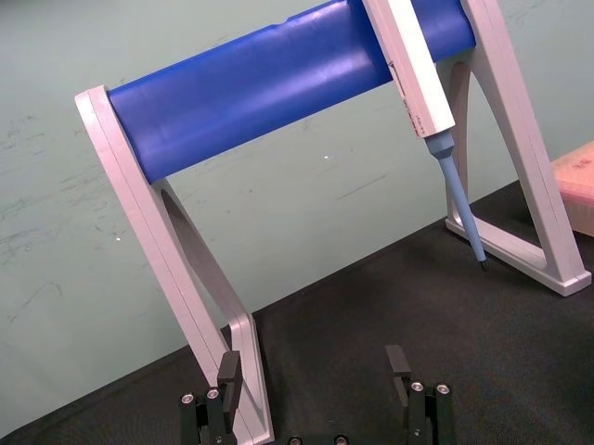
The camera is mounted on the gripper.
From where the picture was taken, the point at 28,391 is about 715 millimetres away.
From where the picture was taken, the point at 320,104 is about 269 millimetres away.
From where the picture was taken, the point at 280,110 is about 264 millimetres away.
